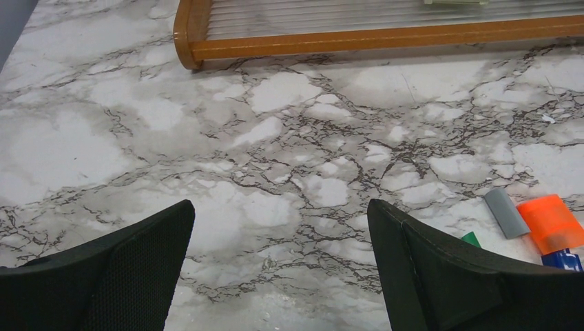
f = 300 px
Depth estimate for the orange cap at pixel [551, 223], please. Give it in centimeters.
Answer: That's 17.1 cm.
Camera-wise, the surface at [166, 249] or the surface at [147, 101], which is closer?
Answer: Closer: the surface at [166, 249]
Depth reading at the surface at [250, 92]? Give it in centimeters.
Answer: I'd say 24.9 cm.
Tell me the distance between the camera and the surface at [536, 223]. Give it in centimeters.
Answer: Around 17.4 cm.
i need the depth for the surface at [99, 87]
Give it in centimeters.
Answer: Close to 26.4 cm.
